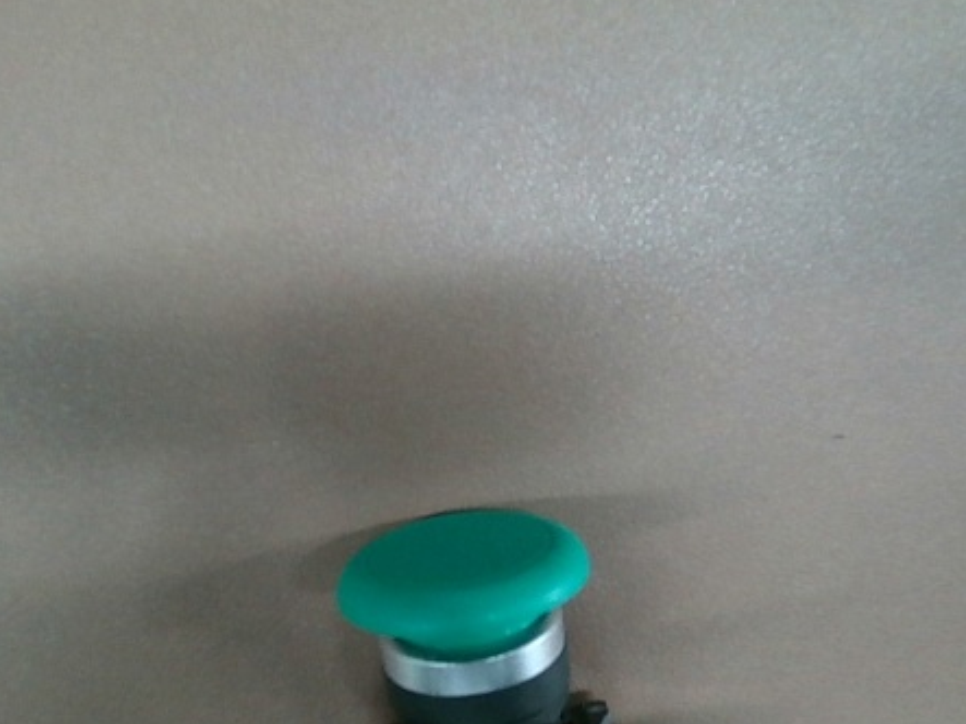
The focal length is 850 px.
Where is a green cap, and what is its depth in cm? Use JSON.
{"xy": [456, 585], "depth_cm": 12.7}
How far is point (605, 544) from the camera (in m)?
0.15
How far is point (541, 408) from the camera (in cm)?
14.4
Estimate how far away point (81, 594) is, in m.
0.14
